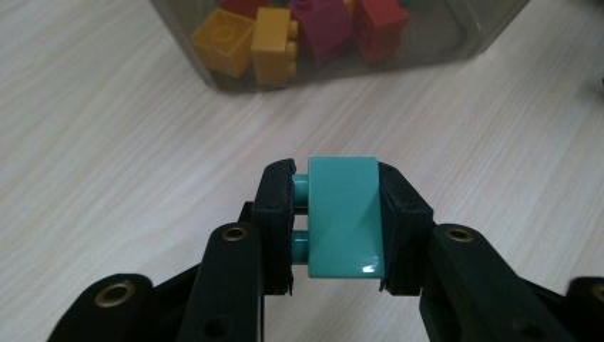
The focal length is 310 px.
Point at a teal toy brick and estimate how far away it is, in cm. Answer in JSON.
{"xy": [345, 214], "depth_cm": 8.8}
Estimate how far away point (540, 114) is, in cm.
19.0
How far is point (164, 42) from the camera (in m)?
0.225
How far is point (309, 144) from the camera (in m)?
0.187
